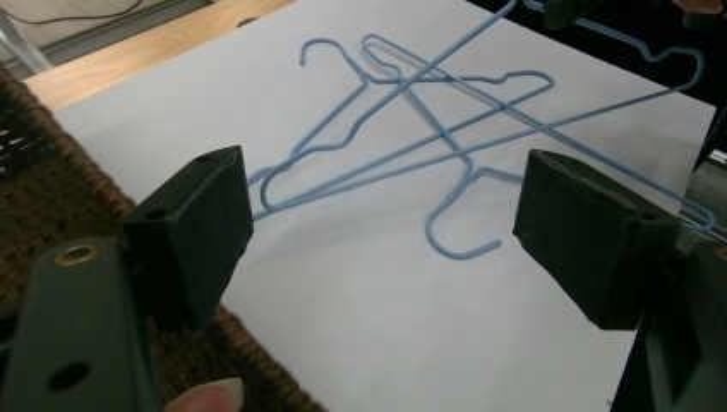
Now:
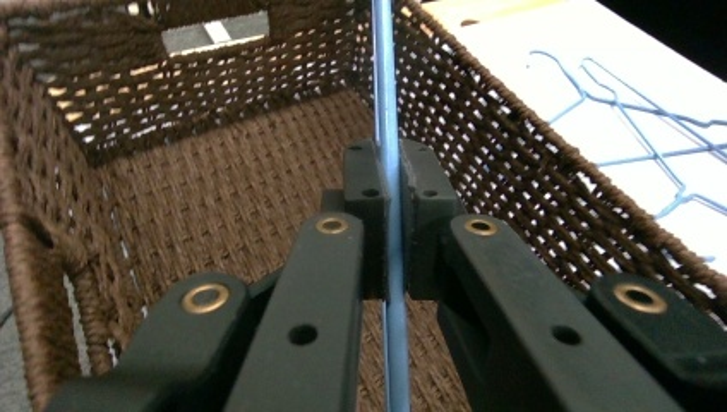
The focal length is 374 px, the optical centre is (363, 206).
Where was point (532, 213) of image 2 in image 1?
hidden
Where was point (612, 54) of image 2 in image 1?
[404, 22]
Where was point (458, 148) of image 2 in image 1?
hidden
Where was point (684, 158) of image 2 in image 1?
[475, 126]
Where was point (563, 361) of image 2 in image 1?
on the gripper
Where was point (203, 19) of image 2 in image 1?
out of view
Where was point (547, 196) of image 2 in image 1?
hidden
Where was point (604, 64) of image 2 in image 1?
[393, 36]
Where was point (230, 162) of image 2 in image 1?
out of view
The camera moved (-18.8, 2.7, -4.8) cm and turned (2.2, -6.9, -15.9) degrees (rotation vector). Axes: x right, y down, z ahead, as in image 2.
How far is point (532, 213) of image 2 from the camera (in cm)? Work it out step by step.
In image 1: hidden, so can't triangulate
Depth ≈ 24.8 cm
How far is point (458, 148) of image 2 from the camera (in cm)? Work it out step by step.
In image 1: hidden, so can't triangulate
Depth ≈ 29.0 cm
